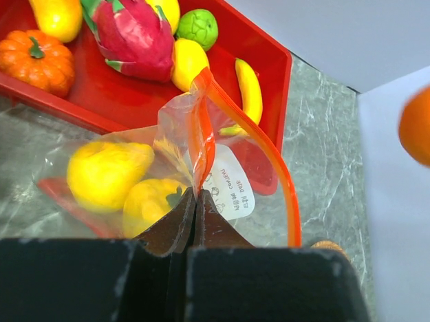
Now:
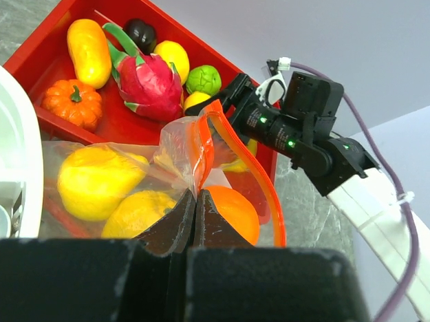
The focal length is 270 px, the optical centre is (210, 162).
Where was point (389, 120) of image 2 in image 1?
[415, 70]
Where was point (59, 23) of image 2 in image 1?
out of view
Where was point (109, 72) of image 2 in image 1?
[79, 21]
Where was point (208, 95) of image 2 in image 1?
[202, 48]
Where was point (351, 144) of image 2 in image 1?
moved
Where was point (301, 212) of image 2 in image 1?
[311, 178]
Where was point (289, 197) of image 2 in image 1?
[299, 161]
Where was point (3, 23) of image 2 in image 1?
out of view
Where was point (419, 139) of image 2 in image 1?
out of view
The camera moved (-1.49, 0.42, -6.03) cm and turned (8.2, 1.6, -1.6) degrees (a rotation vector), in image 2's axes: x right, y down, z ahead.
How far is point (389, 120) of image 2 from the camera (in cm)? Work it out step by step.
In image 1: (415, 70)
Lens distortion: small
Corrected for the turn = (415, 70) rotated by (-8.2, -1.6, 1.6) degrees = (398, 118)
Disparity in x = 398 − 389 = 9 px, too small to triangulate
Depth by eye ≈ 78.1 cm
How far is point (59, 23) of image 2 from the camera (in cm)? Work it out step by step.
In image 1: out of view, so can't triangulate
Depth by eye ≈ 37.0 cm
